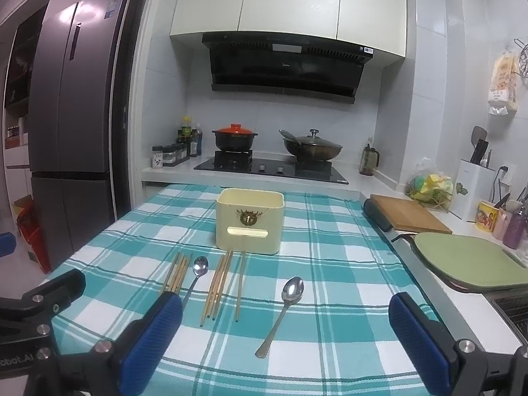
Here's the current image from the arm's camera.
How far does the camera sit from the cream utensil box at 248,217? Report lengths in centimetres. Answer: From the viewpoint of this photo, the cream utensil box at 248,217 is 56.7 cm away.
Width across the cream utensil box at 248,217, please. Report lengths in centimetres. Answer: Side to side, the width of the cream utensil box at 248,217 is about 15.6 cm.
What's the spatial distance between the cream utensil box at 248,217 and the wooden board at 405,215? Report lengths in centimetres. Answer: In the real scene, the cream utensil box at 248,217 and the wooden board at 405,215 are separated by 51.5 cm, point to point.
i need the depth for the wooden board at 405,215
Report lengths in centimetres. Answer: The z-distance from the camera to the wooden board at 405,215 is 75.8 cm.
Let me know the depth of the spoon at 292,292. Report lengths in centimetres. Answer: The spoon at 292,292 appears at a camera distance of 45.9 cm.
